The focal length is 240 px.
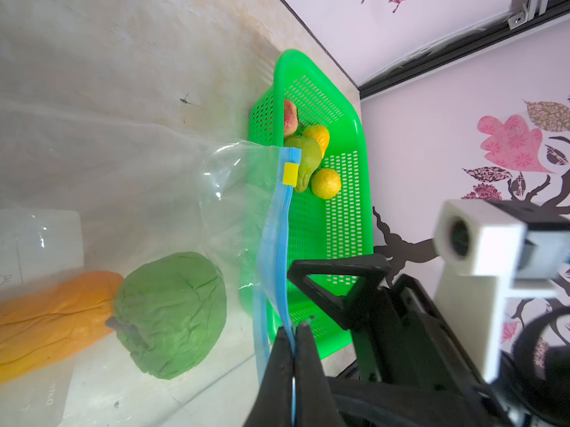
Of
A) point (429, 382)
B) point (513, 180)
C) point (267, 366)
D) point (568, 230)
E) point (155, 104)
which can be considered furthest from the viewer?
point (513, 180)

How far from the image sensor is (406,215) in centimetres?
69.4

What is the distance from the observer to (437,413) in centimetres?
10.1

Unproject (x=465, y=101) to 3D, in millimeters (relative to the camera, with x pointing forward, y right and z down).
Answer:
(616, 484, -281)

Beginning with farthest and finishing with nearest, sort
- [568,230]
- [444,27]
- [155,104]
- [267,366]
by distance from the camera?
[444,27]
[155,104]
[568,230]
[267,366]

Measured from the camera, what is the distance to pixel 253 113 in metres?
0.351

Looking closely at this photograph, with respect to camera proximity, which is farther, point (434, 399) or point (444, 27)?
point (444, 27)

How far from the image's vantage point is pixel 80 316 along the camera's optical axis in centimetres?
17.9

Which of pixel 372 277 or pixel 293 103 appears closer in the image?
pixel 372 277

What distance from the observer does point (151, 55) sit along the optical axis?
10.31 inches

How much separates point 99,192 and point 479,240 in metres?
0.280

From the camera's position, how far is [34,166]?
188 millimetres

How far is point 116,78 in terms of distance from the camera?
23.5 cm

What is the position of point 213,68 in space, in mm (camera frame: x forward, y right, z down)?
(324, -98, -187)

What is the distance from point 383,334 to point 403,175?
2.064 ft

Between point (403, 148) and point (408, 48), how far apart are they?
0.264 m

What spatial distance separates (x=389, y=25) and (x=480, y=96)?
293mm

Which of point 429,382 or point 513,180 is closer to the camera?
point 429,382

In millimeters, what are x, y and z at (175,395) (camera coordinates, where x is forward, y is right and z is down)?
(255, -112, 174)

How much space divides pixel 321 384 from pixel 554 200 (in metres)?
0.728

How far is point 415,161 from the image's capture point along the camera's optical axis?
685mm

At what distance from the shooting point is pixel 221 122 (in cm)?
32.6

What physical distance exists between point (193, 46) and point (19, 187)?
235mm
